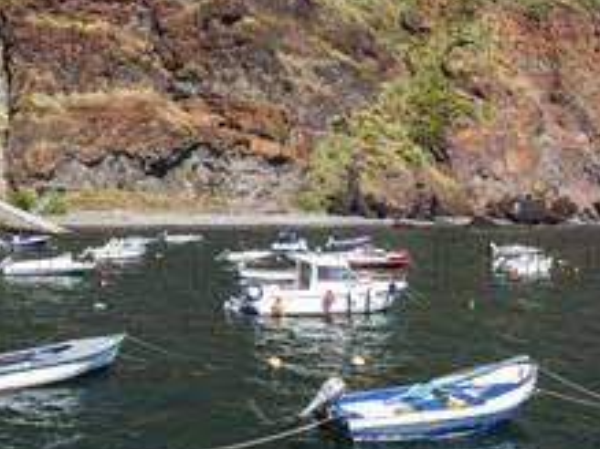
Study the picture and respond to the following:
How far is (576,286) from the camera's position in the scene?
2613 inches

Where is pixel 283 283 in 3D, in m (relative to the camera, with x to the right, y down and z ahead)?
(-1.22, 3.48, 56.01)

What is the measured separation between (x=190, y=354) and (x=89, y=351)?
6.35 meters

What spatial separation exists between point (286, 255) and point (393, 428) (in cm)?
4296

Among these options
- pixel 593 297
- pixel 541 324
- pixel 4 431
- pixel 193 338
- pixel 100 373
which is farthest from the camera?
pixel 593 297

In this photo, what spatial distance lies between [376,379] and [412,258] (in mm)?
44261

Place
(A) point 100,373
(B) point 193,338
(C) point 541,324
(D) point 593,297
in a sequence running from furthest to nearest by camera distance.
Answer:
(D) point 593,297, (C) point 541,324, (B) point 193,338, (A) point 100,373

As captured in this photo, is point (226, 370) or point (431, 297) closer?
point (226, 370)

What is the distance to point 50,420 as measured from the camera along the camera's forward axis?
28458mm

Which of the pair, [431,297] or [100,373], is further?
[431,297]

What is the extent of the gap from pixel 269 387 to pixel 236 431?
5.67m

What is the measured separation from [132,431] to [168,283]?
1235 inches

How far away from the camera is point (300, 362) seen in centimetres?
3816

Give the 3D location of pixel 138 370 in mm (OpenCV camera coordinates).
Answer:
(-6356, 5646, 35282)

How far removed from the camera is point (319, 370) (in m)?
36.8

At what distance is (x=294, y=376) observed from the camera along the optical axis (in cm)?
3572

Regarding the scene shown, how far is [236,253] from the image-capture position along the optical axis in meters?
73.9

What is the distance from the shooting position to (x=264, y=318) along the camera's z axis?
47396mm

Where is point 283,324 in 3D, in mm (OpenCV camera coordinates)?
(-1031, 4936, 46685)

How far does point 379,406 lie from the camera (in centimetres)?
2846

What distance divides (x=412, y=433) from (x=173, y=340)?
15414 mm

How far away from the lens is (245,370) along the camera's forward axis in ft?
118

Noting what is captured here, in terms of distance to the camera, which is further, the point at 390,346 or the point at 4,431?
the point at 390,346
